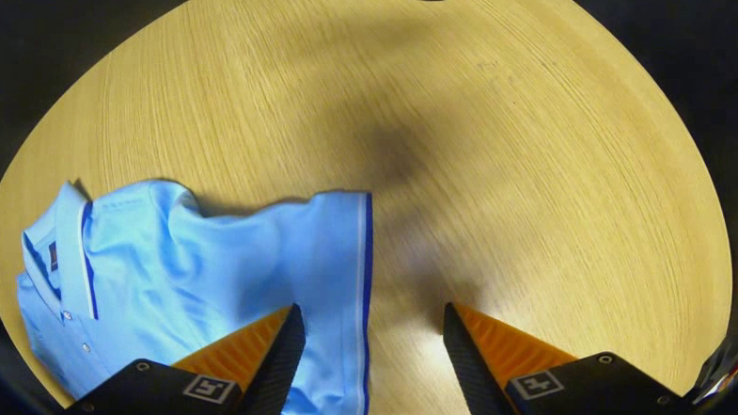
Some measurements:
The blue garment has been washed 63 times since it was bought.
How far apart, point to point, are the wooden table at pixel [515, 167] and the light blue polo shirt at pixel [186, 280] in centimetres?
18.5
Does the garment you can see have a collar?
Yes, the garment has a collar.
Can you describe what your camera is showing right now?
A light blue polo shirt with dark blue and white trim lies on a round wooden table, with two black and orange gripper fingers reaching in from the bottom of the view.
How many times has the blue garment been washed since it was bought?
It has been washed 63 times.
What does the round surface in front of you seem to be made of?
Light, grained wood
